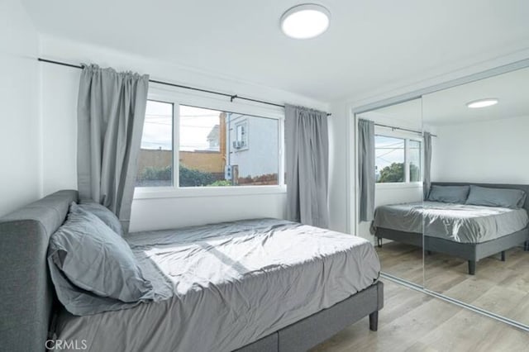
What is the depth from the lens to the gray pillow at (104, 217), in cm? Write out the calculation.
Opposite edges: (79, 201), (123, 233)
Real span across the line of sight ≈ 39.1 cm
Span in the image = sqrt((123 - 79)^2 + (233 - 201)^2) = 54 px
Focal length ≈ 250 px
Depth = focal length * real span / span in the image = 250 * 39.1 / 54 = 181.0 cm
